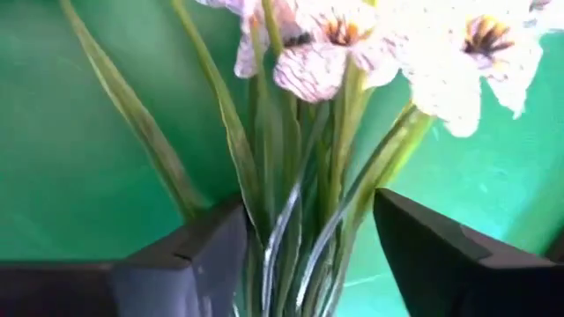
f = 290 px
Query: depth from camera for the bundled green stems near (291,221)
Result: The bundled green stems near (291,221) sits about 10.0cm away.
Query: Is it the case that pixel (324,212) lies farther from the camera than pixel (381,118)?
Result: No.
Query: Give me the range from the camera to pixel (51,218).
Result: About 10.7cm.
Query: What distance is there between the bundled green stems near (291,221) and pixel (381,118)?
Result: Best guess: 6.3cm.
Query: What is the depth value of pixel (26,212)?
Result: Close to 10.4cm.
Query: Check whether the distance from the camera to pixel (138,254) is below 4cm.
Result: No.
